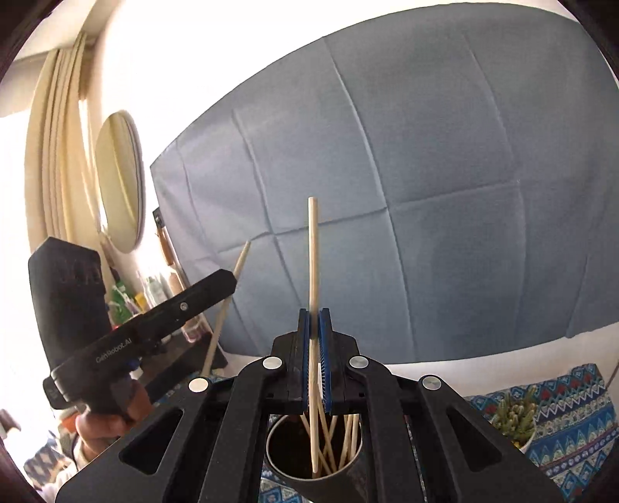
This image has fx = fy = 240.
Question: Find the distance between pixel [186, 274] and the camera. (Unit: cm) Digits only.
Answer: 63.1

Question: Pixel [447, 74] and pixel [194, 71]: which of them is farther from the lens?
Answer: pixel [194, 71]

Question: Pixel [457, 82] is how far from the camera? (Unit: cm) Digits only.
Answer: 21.4

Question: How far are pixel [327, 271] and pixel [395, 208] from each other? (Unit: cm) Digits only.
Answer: 16.2

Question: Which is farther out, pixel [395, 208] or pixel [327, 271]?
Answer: pixel [327, 271]

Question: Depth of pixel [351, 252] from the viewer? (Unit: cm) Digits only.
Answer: 38.2

